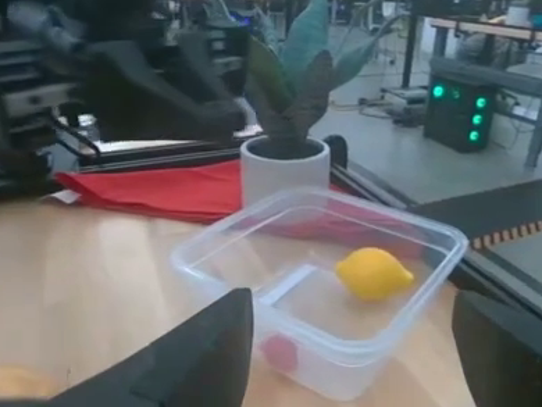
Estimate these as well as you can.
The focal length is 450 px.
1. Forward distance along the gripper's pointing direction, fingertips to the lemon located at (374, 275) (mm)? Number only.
231
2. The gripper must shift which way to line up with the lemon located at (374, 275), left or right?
right
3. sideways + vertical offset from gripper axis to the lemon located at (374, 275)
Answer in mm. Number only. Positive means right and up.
[40, -96]
